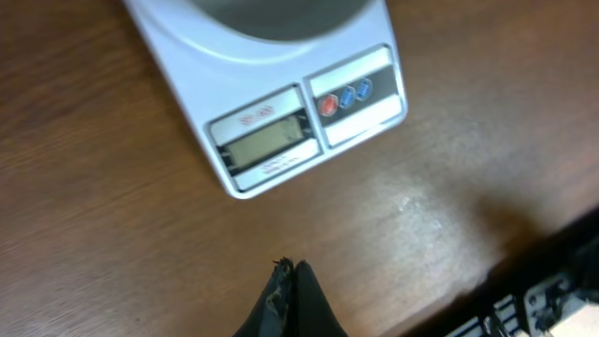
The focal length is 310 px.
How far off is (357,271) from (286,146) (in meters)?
0.140

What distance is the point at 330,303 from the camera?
0.919 feet

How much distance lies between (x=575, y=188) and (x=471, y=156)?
161 mm

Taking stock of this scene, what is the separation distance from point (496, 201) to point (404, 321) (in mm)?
154

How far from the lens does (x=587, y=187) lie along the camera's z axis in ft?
1.155

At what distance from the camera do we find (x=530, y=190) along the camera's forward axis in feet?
1.071

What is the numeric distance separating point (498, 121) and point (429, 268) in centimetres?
15.7

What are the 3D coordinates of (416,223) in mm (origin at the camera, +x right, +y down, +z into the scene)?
(109, 52, 290)

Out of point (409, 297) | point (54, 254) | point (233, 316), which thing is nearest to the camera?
point (54, 254)

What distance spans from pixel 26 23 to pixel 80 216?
12.1cm

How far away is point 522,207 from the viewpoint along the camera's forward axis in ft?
1.076

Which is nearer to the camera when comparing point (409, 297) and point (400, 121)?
point (400, 121)

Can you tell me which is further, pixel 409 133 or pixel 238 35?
pixel 409 133

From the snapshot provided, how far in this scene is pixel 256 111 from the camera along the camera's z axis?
0.206 metres

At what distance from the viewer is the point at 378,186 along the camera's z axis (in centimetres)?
27.0

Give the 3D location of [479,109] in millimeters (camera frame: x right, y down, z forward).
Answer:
(166, -54, 286)

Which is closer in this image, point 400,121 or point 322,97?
point 322,97

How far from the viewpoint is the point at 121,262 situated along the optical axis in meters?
0.222

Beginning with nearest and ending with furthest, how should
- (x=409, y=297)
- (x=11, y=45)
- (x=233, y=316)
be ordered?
(x=11, y=45) < (x=233, y=316) < (x=409, y=297)

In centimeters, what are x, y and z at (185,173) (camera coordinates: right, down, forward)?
(-8.1, 0.4, 22.2)

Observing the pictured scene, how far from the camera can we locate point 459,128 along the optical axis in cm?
28.3

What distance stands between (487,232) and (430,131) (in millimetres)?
134

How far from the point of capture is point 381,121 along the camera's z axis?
0.790 feet
